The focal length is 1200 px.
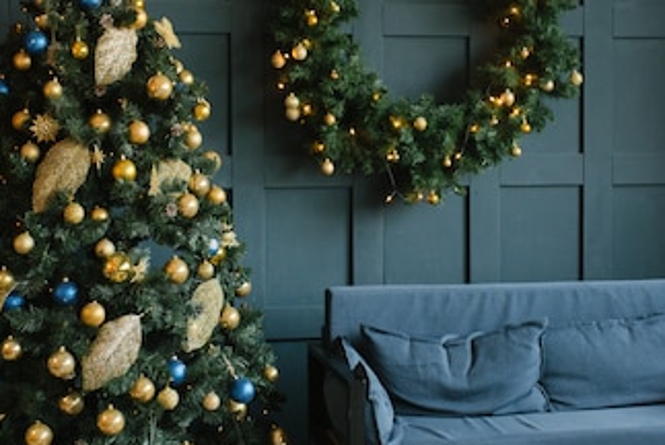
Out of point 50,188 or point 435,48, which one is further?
point 435,48

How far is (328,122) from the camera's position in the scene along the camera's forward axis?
13.8ft

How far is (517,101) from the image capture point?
14.3 feet

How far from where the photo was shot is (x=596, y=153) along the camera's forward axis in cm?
471

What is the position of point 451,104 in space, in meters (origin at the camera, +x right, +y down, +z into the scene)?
(0.45, -0.45, 4.54)

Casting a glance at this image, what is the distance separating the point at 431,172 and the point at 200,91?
96cm

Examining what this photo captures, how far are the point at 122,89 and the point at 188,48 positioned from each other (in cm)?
73

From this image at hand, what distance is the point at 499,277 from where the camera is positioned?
4661 millimetres

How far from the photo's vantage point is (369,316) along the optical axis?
4.08 metres

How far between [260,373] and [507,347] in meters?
0.82

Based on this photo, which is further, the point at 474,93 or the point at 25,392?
the point at 474,93

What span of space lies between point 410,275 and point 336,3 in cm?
108

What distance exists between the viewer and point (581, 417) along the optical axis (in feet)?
12.9

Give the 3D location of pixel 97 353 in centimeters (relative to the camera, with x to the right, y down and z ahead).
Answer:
(-68, 38, 348)

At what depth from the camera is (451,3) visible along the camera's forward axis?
14.9 feet

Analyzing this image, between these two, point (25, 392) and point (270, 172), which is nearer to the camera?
point (25, 392)

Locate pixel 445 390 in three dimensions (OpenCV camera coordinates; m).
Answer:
(0.37, 0.54, 3.91)

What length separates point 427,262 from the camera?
460cm

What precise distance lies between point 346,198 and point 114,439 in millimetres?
1409

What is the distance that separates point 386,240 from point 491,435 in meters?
1.07

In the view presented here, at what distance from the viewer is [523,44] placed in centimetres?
436
